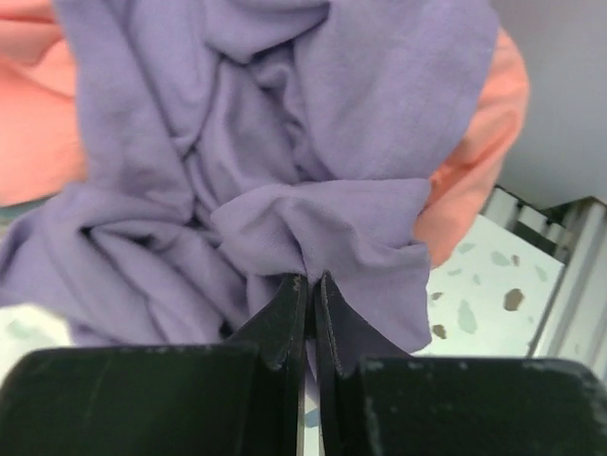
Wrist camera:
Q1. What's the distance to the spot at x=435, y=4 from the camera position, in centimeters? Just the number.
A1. 15.7

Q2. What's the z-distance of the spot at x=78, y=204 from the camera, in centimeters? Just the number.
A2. 14.3

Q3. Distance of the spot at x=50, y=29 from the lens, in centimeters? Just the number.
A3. 17.5

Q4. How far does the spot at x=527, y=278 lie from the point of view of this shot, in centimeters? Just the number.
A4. 30.1

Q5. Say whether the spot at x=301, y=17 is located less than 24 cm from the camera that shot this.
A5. yes

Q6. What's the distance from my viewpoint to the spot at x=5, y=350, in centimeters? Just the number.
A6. 25.1

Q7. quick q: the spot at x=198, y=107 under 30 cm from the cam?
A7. yes

